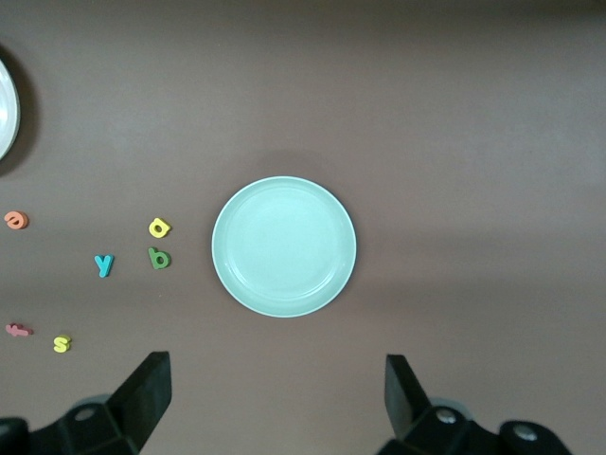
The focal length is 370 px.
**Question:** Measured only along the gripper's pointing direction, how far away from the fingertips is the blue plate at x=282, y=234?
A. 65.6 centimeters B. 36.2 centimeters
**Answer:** B

